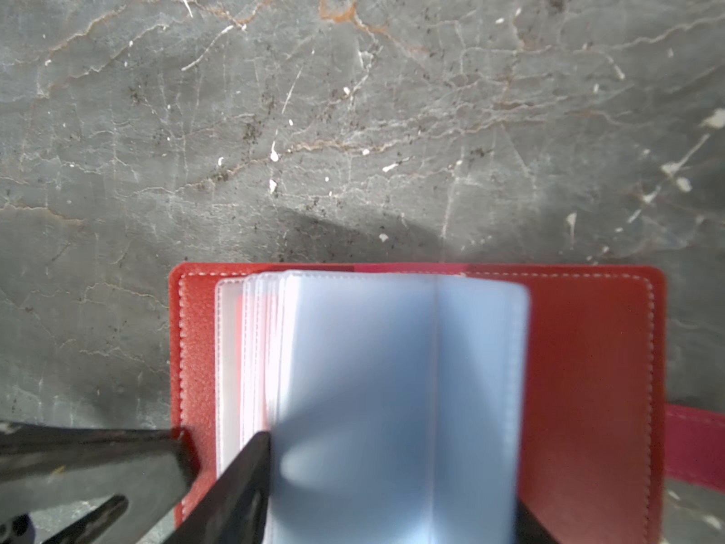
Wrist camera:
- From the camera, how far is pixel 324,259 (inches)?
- About 5.1 inches.
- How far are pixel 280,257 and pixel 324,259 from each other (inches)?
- About 0.8 inches.
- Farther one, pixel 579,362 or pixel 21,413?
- Pixel 21,413.
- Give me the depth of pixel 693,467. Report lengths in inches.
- About 3.6 inches.
